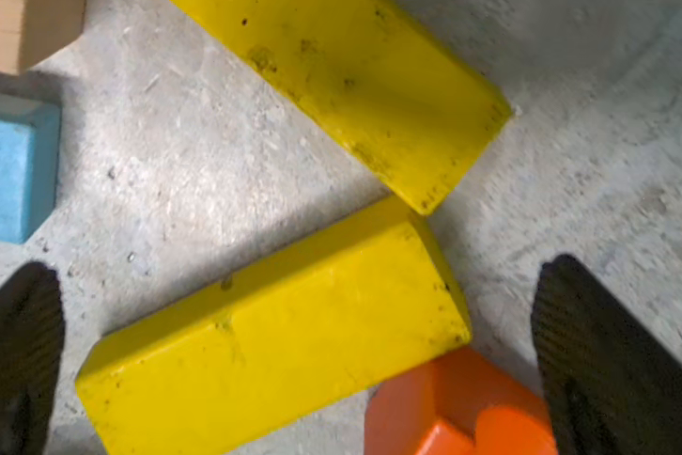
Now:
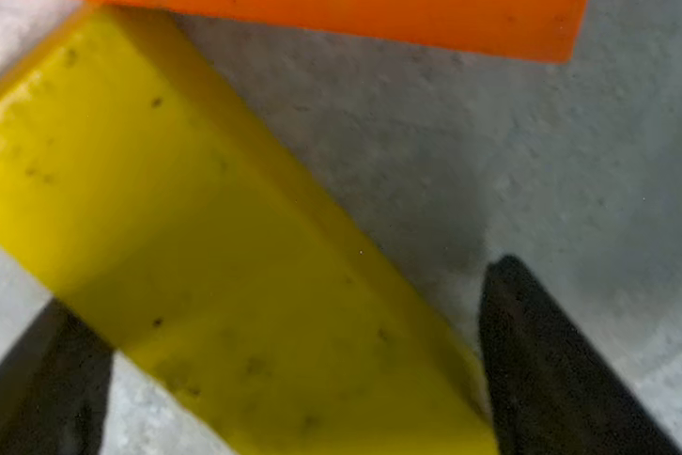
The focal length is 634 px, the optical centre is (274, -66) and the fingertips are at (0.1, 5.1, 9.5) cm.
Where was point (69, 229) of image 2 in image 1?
out of view
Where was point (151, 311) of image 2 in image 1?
[239, 14]
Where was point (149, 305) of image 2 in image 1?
[237, 11]
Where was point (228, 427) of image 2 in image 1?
[299, 93]
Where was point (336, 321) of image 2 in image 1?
[347, 8]
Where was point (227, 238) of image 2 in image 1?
out of view
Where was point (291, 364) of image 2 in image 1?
[327, 41]
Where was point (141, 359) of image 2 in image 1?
[239, 50]
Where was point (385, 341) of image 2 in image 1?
[381, 18]
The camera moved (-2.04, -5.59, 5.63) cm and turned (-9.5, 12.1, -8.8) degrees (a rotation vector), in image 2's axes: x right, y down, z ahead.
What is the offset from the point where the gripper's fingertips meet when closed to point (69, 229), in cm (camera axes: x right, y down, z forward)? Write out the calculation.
In image 1: out of view, so can't triangulate
Estimated depth ≈ 7.6 cm
Right of the camera ≈ -2.5 cm
Down from the camera ≈ 3.3 cm
Offset = (right, down, depth) - fingertips = (-2.5, 3.3, 7.6) - (0.1, 5.1, 9.5) = (-2.6, -1.8, -1.9) cm
Is that point where the fingertips would close? no
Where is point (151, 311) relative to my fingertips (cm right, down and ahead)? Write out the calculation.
In image 1: (239, 14)
Lens distortion: small
Without the rotation = (239, 14) rotated by (9.5, -12.1, 8.8) degrees = (98, -108)
Disparity in y = -108 - 311 = -419 px
Pixels from centre = -108 - (-66) = -42 px
Depth = (focal length * move down - pixels from centre * move ahead) / disparity = (634 * (-5.59) - (-42) * 5.63) / (-419) = (-3544.06 - (-236.46)) / (-419) = -3307.6 / (-419) = 7.9 cm
Right of the camera ≈ -1.5 cm
Down from the camera ≈ 4.4 cm
Offset = (right, down, depth) - fingertips = (-1.5, 4.4, 7.9) - (0.1, 5.1, 9.5) = (-1.6, -0.7, -1.6) cm
Is that point where the fingertips would close? maybe
